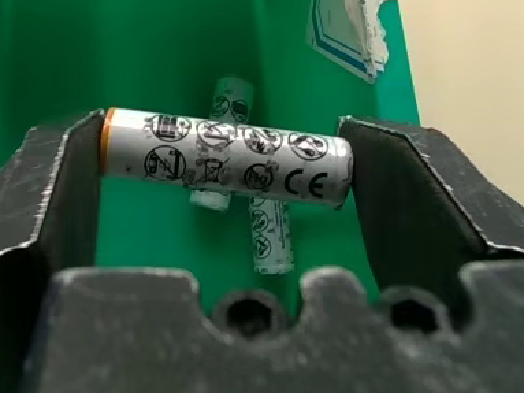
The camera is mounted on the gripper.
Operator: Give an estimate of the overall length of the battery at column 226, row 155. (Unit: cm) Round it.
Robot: approx. 5cm
